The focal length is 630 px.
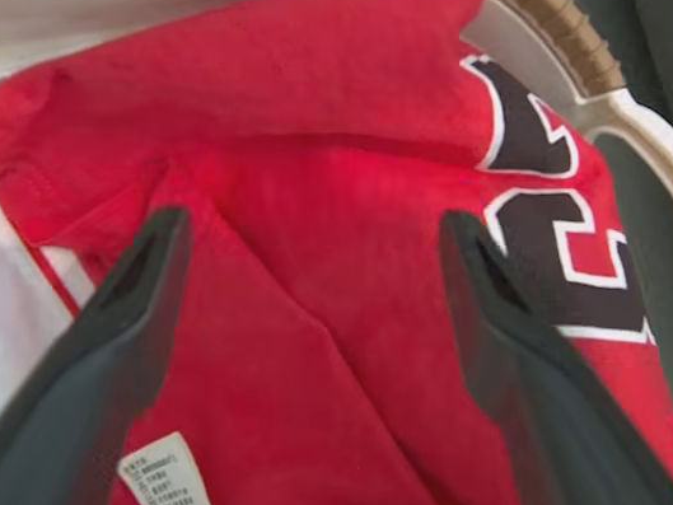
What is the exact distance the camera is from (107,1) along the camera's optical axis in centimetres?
12.9

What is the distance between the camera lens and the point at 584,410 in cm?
7.3

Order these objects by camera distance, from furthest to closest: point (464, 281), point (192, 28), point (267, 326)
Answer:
point (267, 326) → point (192, 28) → point (464, 281)

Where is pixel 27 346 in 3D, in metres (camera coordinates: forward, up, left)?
(0.183, -0.028, 0.093)

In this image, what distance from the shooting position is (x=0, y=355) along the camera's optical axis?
181mm

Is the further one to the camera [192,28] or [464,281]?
[192,28]

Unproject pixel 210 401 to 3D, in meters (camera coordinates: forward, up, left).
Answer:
(0.163, -0.038, 0.033)

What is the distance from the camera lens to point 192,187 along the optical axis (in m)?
0.162

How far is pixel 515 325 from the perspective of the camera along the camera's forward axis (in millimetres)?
84

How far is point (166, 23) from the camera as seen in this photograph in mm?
135

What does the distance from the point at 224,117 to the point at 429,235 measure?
56 millimetres

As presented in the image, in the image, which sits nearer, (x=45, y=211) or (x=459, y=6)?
(x=459, y=6)

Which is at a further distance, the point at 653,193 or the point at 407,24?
the point at 653,193

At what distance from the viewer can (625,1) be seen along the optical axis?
39.9cm

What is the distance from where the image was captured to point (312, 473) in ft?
0.522

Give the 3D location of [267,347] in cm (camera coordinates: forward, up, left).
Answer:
(16.1, -2.4, 1.7)

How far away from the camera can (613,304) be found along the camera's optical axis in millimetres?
156

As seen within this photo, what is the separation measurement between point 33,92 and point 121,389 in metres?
0.088

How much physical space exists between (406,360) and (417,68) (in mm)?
70

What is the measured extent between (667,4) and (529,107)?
0.219m

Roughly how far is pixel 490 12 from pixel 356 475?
0.125m

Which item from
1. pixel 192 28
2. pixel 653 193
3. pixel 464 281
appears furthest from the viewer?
pixel 653 193

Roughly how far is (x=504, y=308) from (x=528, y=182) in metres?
0.080
